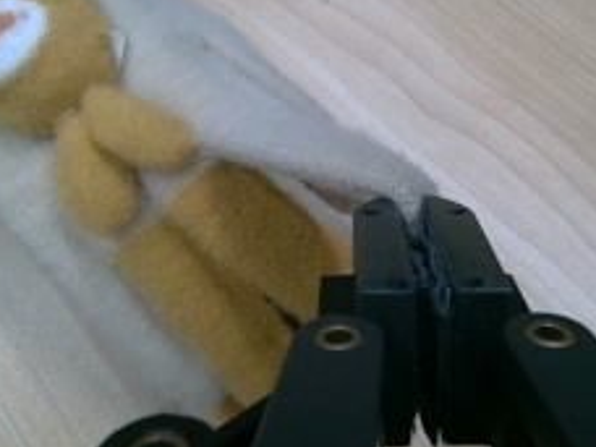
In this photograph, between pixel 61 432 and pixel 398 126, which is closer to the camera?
pixel 61 432

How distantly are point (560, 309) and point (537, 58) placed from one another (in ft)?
0.349

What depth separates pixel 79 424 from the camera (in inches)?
7.31

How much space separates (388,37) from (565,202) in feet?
0.325

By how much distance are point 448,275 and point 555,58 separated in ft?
0.614

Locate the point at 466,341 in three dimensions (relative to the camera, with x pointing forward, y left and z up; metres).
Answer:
(0.074, -0.023, -0.016)

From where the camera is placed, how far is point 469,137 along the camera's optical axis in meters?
0.215

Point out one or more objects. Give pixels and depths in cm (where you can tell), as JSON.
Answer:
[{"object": "cloth", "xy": [257, 105]}, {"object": "bear", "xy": [66, 113], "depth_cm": 17.0}]

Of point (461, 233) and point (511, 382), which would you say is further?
point (461, 233)

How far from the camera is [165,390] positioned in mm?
178

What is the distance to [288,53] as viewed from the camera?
23.4 centimetres

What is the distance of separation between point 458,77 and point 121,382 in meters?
0.168

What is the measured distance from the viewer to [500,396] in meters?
0.073

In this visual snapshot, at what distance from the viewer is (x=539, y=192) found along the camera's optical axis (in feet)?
0.670

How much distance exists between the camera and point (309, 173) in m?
0.130

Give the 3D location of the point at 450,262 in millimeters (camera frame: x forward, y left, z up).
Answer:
(81, -22, -6)

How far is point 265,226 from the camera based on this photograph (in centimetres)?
15.3

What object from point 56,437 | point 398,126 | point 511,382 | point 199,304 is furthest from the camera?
point 398,126
